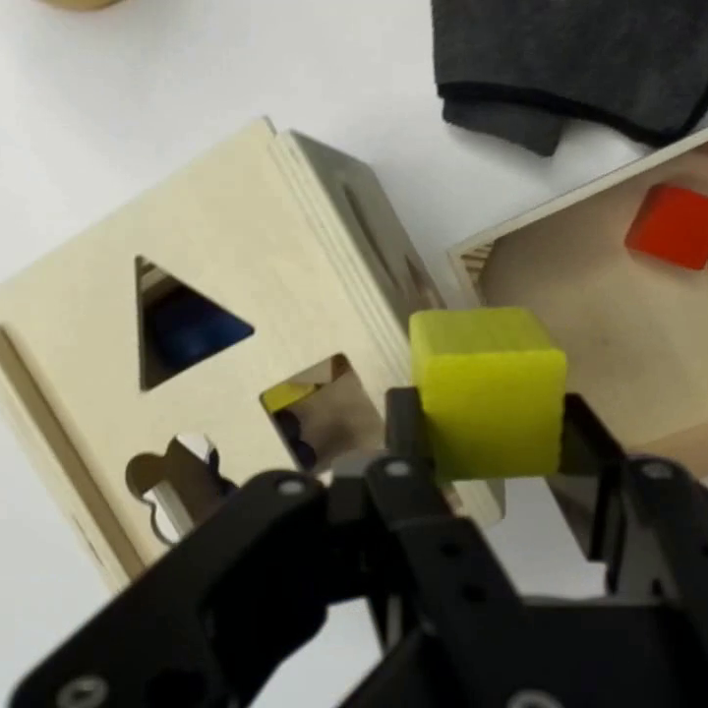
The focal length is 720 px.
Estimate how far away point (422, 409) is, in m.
0.157
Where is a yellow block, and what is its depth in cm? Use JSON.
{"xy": [493, 407], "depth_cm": 15.6}
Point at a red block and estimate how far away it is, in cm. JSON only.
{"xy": [680, 226], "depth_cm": 29.9}
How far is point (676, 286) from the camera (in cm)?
33.3
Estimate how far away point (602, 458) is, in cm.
13.4
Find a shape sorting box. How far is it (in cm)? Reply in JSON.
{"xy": [237, 216], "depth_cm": 23.7}
